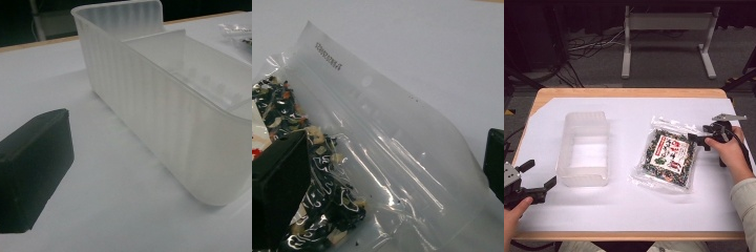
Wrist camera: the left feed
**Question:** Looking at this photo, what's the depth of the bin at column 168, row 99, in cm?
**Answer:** Around 14.3 cm

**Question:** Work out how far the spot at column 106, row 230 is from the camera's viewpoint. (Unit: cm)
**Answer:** Around 15.8 cm

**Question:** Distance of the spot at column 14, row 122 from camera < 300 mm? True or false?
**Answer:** True

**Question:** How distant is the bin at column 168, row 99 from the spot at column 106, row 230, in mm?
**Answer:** Around 98 mm

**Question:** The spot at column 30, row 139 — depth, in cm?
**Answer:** Around 7.3 cm

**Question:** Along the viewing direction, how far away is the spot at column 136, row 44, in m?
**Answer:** Around 0.265 m

